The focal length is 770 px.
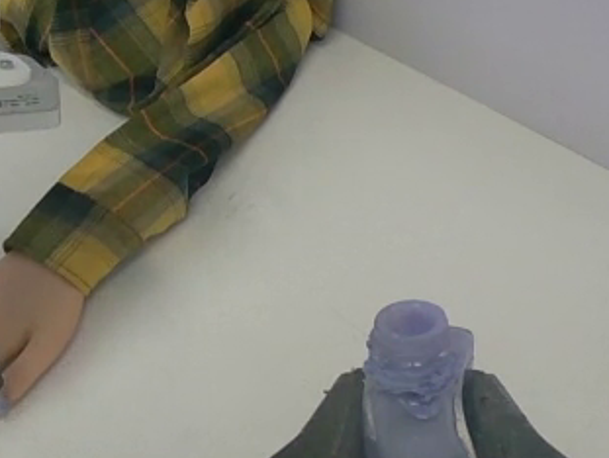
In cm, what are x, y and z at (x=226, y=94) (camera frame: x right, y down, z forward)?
(-6.2, -10.9, 66.3)

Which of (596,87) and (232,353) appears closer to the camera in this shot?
(232,353)

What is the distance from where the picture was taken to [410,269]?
549 millimetres

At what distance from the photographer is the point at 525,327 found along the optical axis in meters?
0.502

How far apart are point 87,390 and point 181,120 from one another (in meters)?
0.230

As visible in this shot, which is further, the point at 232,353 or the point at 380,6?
the point at 380,6

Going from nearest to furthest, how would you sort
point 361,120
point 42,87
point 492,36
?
1. point 42,87
2. point 492,36
3. point 361,120

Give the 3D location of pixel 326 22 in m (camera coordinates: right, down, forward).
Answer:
(0.023, -0.194, 0.748)

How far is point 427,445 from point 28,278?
46.1 centimetres

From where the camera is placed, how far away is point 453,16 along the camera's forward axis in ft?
2.139

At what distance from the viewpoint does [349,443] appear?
10.4 centimetres

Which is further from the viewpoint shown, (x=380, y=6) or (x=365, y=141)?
(x=380, y=6)

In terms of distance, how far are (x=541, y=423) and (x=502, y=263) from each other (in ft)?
0.445

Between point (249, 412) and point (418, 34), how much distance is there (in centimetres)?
38.6

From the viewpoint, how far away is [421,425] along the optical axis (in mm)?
117

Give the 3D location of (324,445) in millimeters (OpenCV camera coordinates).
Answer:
(3, 30, 103)

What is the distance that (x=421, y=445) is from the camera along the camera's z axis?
11.4 centimetres

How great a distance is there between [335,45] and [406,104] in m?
0.115

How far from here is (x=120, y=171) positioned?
57.7cm

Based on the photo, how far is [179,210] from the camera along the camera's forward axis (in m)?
0.590

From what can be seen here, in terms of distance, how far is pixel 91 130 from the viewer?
70.1 cm

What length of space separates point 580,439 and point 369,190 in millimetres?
262

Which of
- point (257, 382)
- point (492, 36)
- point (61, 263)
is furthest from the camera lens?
point (492, 36)
